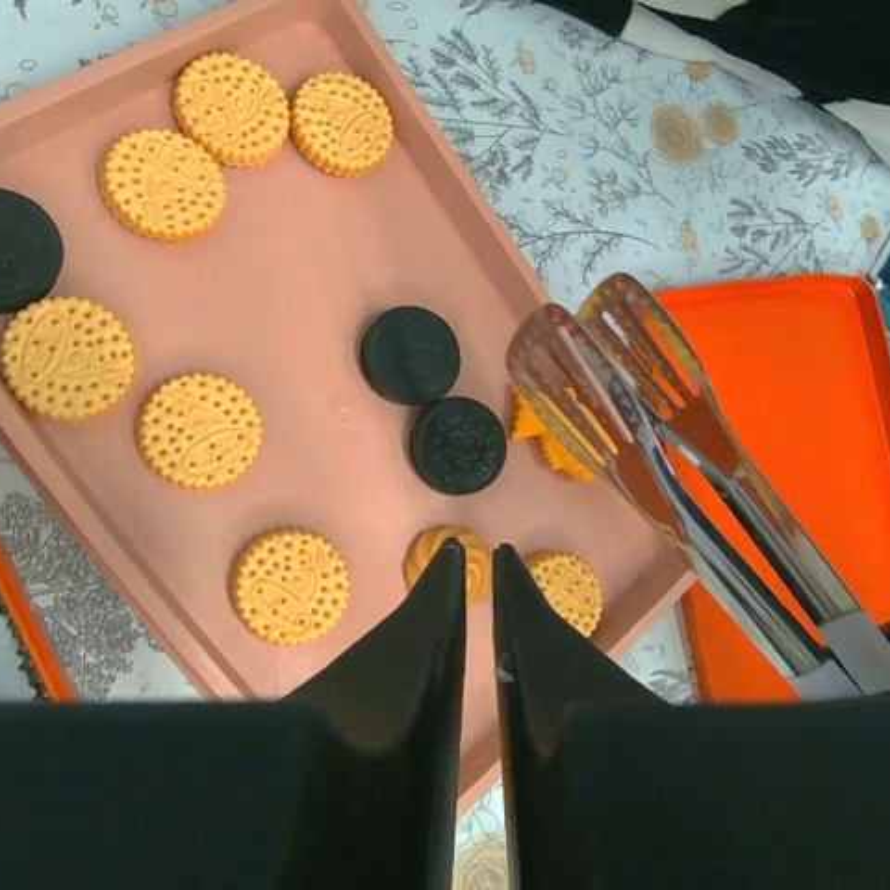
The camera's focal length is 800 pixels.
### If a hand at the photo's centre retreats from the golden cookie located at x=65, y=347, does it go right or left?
right

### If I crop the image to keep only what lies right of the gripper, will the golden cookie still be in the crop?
no

